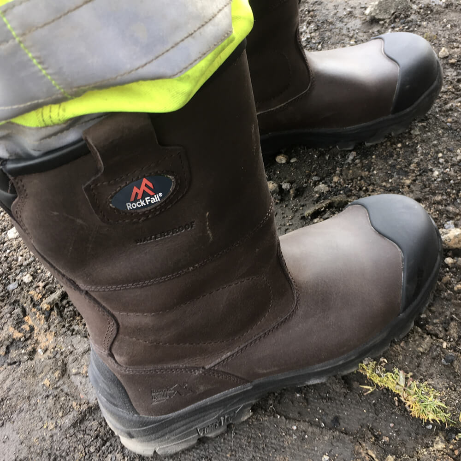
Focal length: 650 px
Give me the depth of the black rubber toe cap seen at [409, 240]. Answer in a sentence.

The camera depth at the black rubber toe cap seen at [409, 240] is 58.7 centimetres.

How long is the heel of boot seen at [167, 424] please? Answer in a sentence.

Measured end to end, the heel of boot seen at [167, 424] is approximately 13.6 centimetres.

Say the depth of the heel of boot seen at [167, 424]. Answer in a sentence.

The camera depth at the heel of boot seen at [167, 424] is 58.8 centimetres.

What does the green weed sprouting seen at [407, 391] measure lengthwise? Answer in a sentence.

The physical length of the green weed sprouting seen at [407, 391] comes to roughly 10.3 centimetres.

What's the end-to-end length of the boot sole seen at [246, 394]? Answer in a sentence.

Lengthwise, the boot sole seen at [246, 394] comes in at around 31.3 centimetres.

